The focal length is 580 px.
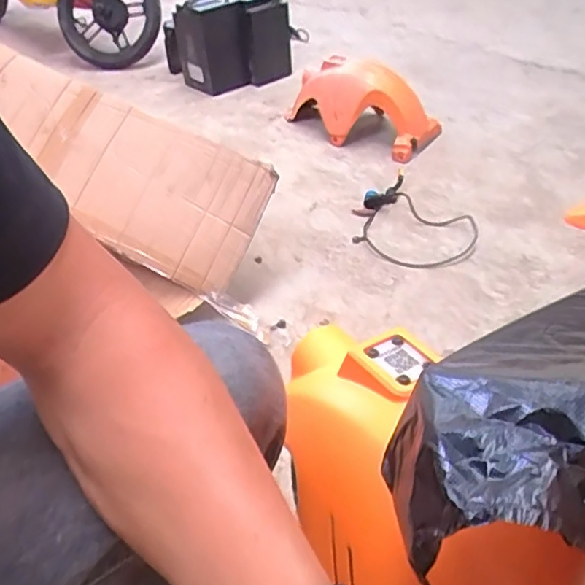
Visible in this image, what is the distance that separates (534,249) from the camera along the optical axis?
1132mm

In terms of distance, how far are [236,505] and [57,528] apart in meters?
0.12

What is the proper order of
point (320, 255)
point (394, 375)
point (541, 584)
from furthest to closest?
point (320, 255)
point (394, 375)
point (541, 584)

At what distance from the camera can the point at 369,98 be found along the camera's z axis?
4.476 ft

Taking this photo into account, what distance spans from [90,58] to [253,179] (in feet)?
5.07

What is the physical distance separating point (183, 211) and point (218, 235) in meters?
0.08

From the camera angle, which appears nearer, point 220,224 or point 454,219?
point 220,224

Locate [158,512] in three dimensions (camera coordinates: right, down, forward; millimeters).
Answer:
(-60, 98, 257)

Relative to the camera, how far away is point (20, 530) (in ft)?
0.99

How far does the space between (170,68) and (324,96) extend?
31.52 inches

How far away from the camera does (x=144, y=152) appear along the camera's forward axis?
3.522 feet

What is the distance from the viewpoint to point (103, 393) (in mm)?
264

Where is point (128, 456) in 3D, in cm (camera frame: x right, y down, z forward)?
(-7.4, 7.5, 26.1)

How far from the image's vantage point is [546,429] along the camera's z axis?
200 millimetres

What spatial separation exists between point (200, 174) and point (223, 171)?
0.145ft

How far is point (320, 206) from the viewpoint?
1360mm

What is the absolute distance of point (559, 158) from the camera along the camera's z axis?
1.30 meters

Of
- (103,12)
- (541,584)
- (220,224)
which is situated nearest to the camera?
(541,584)

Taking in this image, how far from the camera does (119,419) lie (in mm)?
263

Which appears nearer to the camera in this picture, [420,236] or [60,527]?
[60,527]

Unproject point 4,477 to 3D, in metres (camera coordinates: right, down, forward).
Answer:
(-0.153, 0.098, 0.306)

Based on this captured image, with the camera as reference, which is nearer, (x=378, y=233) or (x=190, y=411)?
(x=190, y=411)

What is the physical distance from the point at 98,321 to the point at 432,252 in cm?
99.1
